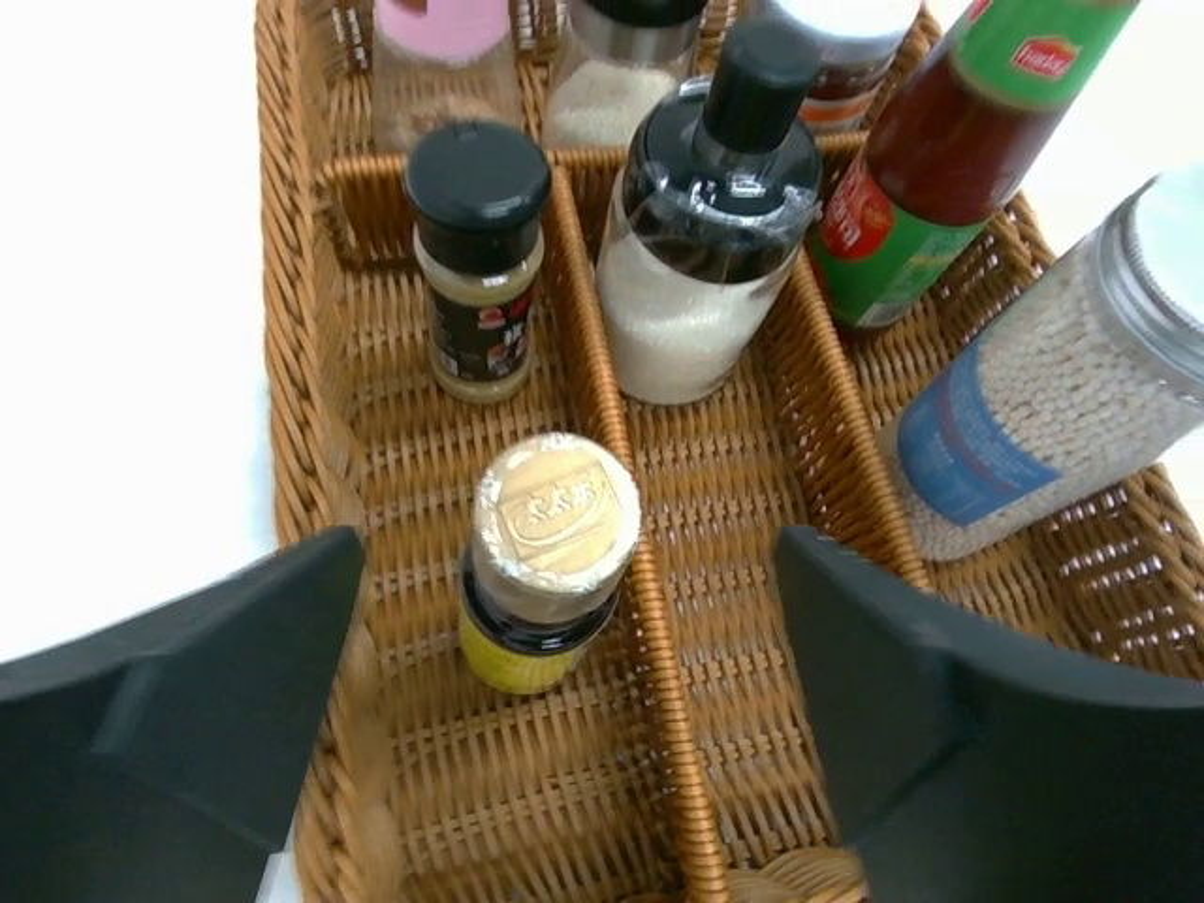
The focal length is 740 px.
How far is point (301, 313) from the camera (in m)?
0.241
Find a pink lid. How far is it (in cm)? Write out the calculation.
Position in the image: (441, 29)
Endpoints: (380, 31), (508, 31)
Span in pixels = 508 - 380 = 128 px
True span ≈ 4.5 cm
Distance from the camera = focal length × true span / span in pixels = 740 × 4.5 / 128 = 26.0 cm
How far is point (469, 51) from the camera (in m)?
0.257
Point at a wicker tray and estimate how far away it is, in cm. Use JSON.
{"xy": [674, 772], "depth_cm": 20.8}
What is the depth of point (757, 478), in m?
0.295
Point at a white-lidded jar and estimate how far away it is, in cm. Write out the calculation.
Position in the image: (1080, 384)
Endpoints: (1014, 305), (1153, 461)
Span in pixels = √((1153 - 1014)² + (461 - 305)²) = 209 px
True span ≈ 5.5 cm
Distance from the camera = focal length × true span / span in pixels = 740 × 5.5 / 209 = 19.5 cm
